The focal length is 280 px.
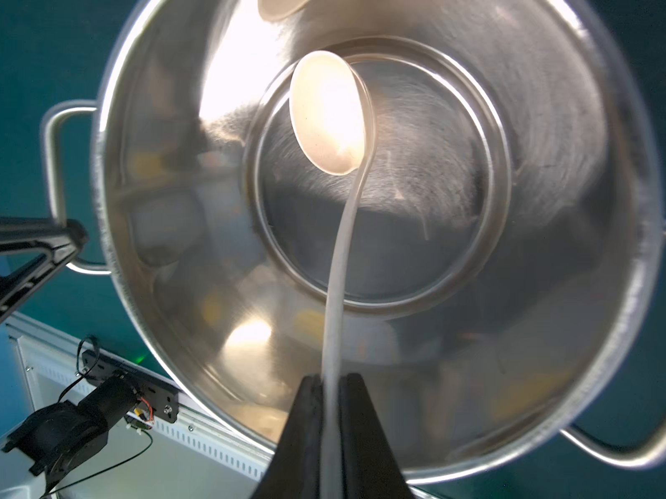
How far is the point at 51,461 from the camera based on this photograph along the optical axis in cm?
34.7

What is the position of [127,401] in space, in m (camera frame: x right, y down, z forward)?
(-0.346, 0.238, 0.464)

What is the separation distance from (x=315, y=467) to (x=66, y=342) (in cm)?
68.1

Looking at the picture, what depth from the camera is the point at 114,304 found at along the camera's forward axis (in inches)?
17.47

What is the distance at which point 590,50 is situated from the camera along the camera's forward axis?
0.09 metres

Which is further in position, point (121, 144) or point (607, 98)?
point (121, 144)

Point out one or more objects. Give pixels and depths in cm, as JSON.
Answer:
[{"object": "spoon", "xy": [326, 112], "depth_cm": 19.7}]

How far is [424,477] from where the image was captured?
161mm

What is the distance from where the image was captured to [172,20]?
5.34 inches

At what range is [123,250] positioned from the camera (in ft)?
0.57

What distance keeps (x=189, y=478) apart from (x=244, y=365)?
0.49 meters

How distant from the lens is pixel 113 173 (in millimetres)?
159

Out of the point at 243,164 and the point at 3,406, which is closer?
the point at 243,164

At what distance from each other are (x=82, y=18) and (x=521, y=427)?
534 millimetres

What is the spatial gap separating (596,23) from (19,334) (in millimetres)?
880

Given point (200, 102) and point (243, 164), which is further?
point (243, 164)

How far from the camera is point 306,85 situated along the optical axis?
0.19 metres

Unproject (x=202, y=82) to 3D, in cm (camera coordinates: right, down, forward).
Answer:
(-9.1, -10.9, 18.8)
